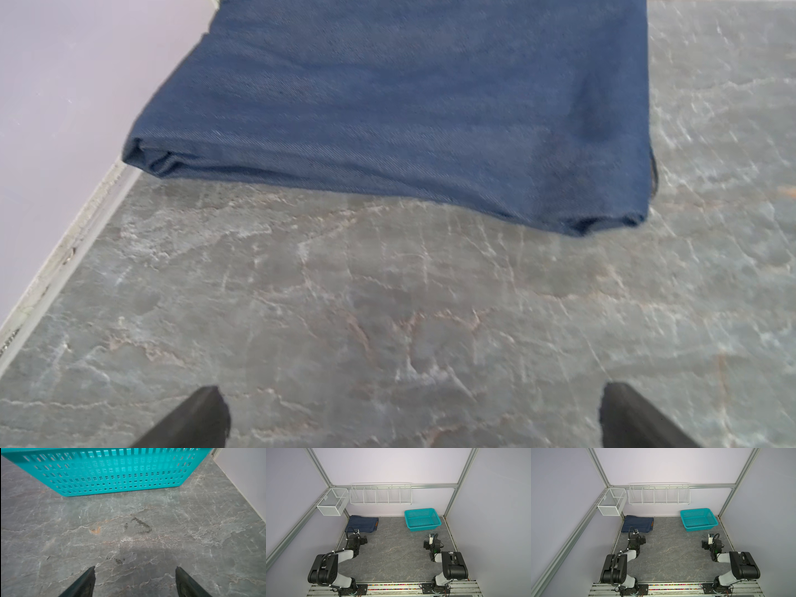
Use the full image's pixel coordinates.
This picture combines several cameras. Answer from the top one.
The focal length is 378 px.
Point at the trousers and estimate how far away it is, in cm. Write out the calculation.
Pixel: (414, 84)
Edge pixels: (198, 43), (648, 105)
Span in the image = √((648 − 198)² + (105 − 43)²) = 454 px
Real span ≈ 30.8 cm
Depth = focal length × real span / span in the image = 378 × 30.8 / 454 = 25.6 cm
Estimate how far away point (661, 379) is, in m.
0.170
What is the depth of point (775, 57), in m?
0.280
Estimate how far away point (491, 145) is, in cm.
21.4
